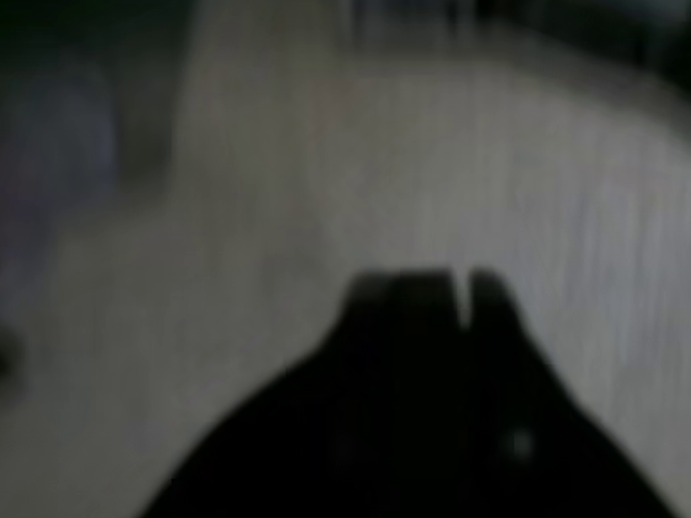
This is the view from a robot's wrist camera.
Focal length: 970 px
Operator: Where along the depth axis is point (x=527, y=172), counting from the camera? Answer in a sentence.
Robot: It's 190 mm away.
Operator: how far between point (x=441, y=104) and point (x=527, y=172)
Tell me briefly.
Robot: Straight line: 21 mm.
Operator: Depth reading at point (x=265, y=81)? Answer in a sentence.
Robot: Point (x=265, y=81) sits about 194 mm away.
